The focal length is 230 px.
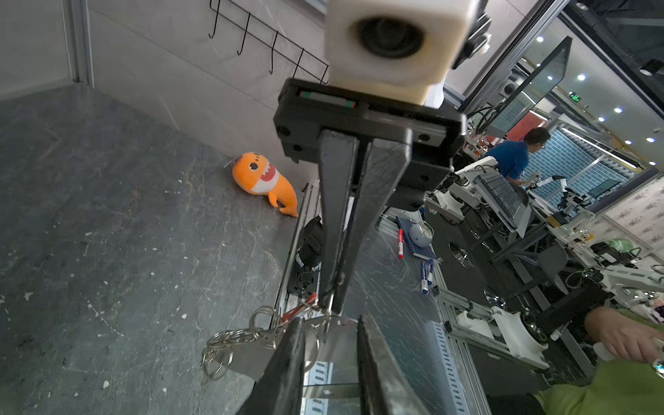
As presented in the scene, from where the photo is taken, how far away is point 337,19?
6.5 centimetres

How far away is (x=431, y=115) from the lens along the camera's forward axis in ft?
0.394

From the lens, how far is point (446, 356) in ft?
2.062

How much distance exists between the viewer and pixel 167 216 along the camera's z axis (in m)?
0.517

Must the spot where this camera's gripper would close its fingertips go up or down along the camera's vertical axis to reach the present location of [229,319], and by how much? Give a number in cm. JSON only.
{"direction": "down", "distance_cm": 16.6}

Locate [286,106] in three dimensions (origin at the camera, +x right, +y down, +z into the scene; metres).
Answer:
(-0.023, -0.042, 0.117)

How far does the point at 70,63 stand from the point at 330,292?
99.5cm

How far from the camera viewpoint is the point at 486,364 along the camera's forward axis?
0.719 metres

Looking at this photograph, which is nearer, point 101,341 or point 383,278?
point 101,341

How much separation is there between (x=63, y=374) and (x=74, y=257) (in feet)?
0.556

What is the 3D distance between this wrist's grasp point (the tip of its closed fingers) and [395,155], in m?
0.077

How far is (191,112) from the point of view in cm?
75.5

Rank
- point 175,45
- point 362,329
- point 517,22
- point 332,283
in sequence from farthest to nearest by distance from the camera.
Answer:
point 175,45, point 517,22, point 332,283, point 362,329

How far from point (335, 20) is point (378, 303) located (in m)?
0.672

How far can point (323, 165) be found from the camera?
11.0 cm

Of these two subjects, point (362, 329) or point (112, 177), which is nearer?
point (362, 329)

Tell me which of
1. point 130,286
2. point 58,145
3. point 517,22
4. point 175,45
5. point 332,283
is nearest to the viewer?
point 332,283

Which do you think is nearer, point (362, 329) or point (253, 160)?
point (362, 329)

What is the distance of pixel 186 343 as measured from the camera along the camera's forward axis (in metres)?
0.385

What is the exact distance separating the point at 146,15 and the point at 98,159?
382 millimetres

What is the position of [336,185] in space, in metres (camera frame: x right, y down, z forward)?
(0.002, -0.005, 0.109)

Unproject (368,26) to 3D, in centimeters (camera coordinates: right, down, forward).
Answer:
(1.0, -4.5, 6.6)

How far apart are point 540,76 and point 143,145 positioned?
0.960 metres

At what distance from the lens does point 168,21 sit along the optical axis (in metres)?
0.620

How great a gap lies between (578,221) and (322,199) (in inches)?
136.48

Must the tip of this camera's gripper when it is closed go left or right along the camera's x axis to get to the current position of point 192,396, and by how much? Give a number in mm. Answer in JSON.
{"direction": "left", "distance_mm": 207}

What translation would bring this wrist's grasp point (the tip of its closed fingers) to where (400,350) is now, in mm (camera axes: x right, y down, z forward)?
(172, 303, 479)
